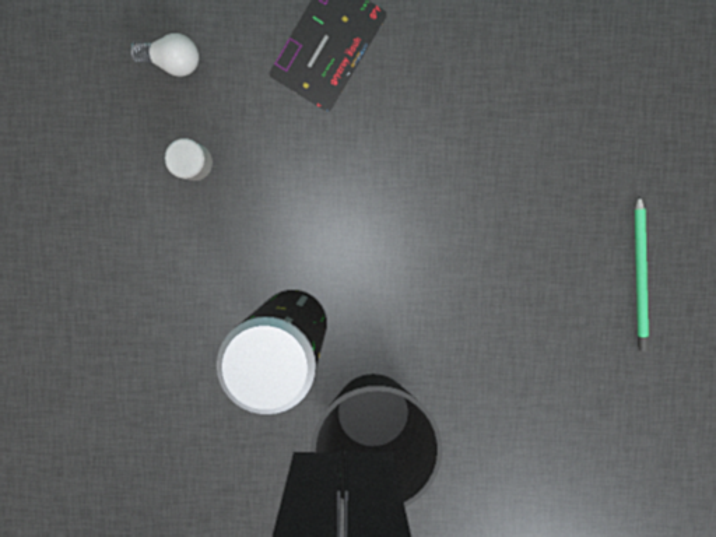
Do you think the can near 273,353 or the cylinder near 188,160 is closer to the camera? the can
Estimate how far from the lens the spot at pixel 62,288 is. about 16.3 in
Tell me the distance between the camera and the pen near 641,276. about 16.1 in
